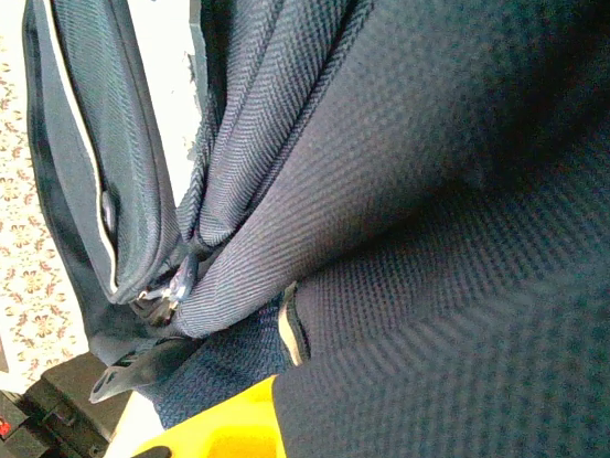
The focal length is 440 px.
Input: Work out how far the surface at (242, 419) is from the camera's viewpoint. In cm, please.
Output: 7.1
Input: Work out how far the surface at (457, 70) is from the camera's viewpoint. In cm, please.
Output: 6.0
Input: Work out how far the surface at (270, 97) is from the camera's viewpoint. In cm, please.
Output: 9.3
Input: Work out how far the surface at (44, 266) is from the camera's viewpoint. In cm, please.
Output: 55.1
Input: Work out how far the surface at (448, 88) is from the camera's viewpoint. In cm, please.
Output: 6.2
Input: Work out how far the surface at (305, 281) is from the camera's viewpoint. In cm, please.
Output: 9.6
